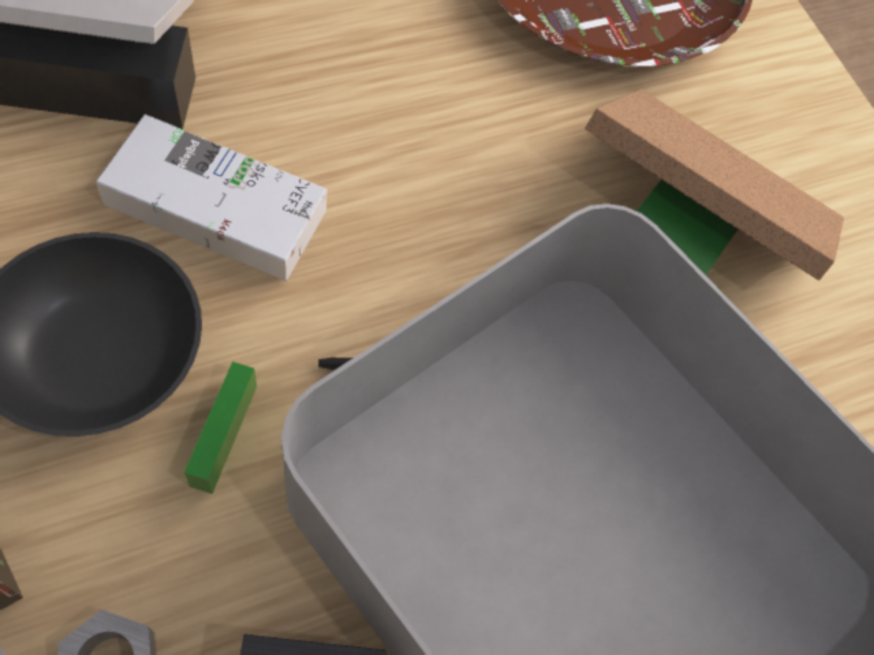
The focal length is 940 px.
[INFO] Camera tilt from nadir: 27°
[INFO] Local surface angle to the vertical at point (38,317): 54°
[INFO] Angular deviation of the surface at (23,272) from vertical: 26°
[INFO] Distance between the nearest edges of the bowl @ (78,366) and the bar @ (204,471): 17mm
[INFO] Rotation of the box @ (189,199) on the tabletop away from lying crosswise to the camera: 22°
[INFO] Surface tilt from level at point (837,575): 0°
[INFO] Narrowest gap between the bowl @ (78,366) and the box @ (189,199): 27mm
